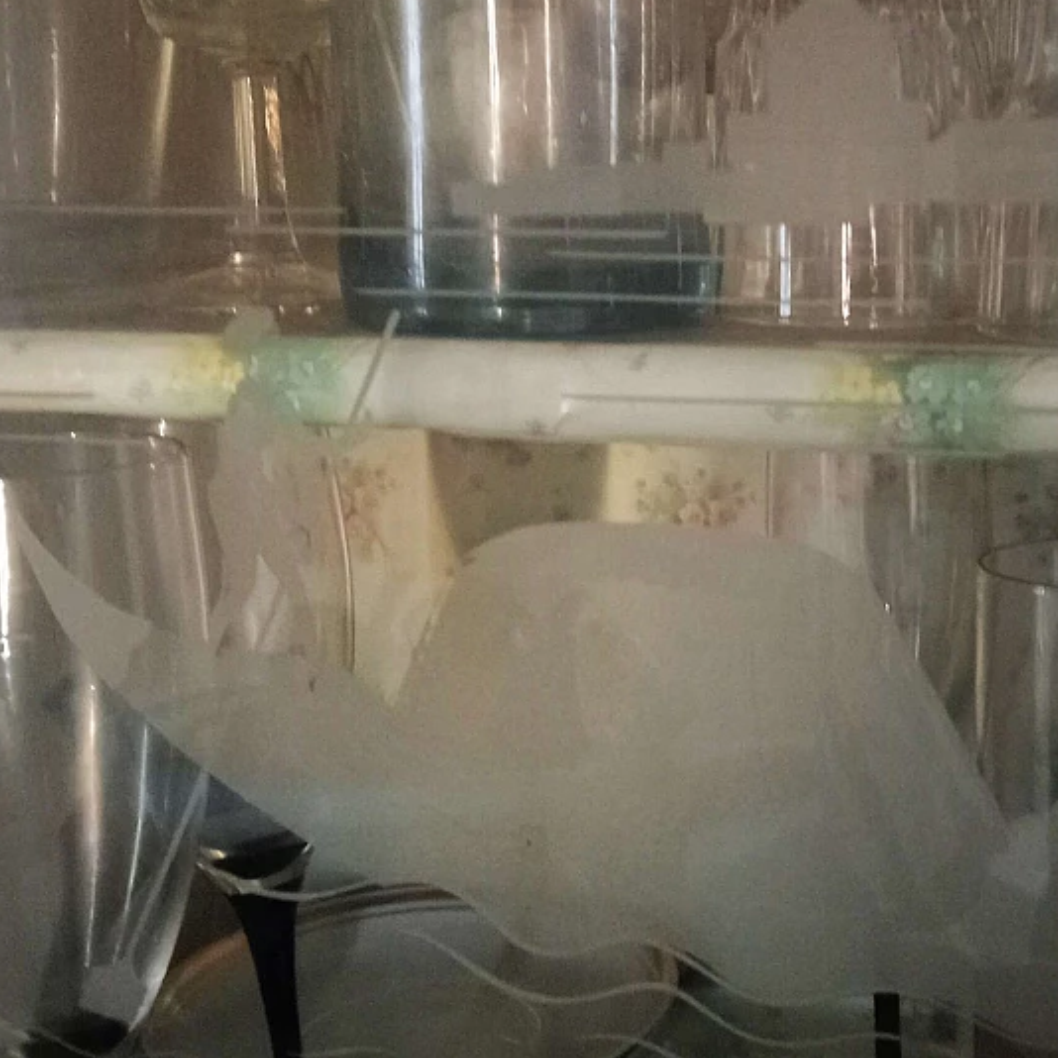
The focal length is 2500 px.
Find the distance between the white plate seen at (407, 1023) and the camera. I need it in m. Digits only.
0.607

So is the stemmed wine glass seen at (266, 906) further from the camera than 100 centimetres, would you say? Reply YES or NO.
NO

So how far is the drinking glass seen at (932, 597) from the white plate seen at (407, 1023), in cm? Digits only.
18.4

